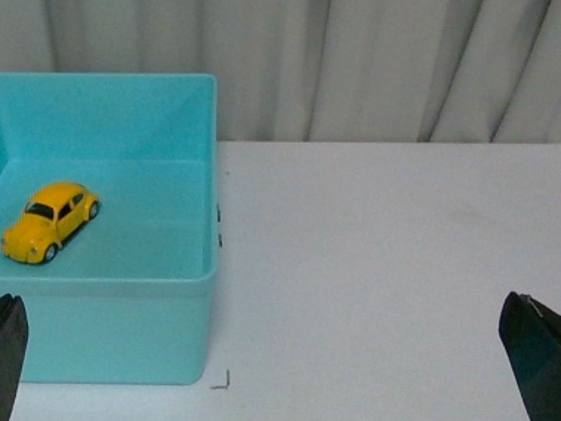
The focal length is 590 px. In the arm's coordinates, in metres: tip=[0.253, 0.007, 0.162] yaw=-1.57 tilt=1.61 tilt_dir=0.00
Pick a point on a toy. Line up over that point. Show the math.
Toy: pixel (62, 206)
Spot straight below the gripper: below the image
Offset right in the image ≈ -0.120 m
Offset up in the image ≈ 0.350 m
Image right, in the arm's axes = (cos(yaw), sin(yaw)) = (cos(-1.57), sin(-1.57)) = (0.001, -1.000)
Image up, in the arm's axes = (-sin(yaw), cos(yaw)) = (1.000, 0.001)
Move = offset right * image right + offset up * image up = -0.120 * (0.001, -1.000) + 0.350 * (1.000, 0.001) = (0.350, 0.120) m
Goal = tip + move = (0.253, 0.007) + (0.350, 0.120) = (0.603, 0.127) m
Distance to move = sqrt(0.350^2 + 0.120^2) = 0.370 m
Lined up to begin with (within 0.02 m)? 0.370 >= 0.02, so no
